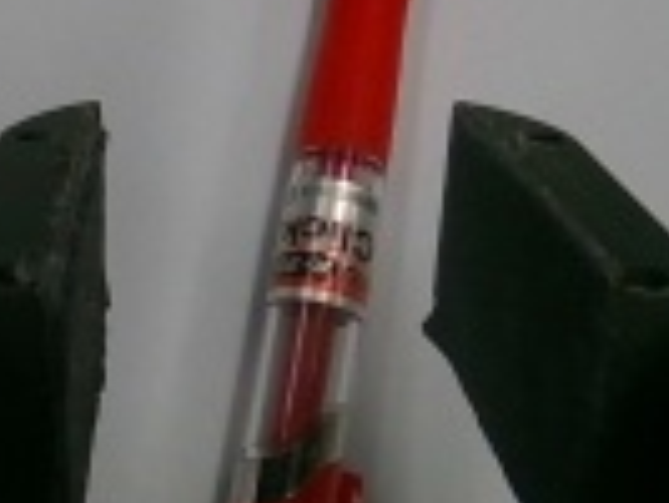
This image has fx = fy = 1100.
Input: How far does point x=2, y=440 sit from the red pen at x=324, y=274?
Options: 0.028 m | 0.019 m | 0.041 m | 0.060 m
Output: 0.060 m
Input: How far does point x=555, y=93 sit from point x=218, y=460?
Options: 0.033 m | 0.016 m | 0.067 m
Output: 0.067 m
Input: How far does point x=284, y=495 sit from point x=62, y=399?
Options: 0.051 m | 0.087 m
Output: 0.051 m
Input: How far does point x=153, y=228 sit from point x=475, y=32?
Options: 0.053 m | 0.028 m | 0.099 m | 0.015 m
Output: 0.053 m
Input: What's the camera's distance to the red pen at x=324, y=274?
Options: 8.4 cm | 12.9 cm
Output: 12.9 cm
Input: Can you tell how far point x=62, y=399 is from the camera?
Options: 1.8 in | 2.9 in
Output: 2.9 in
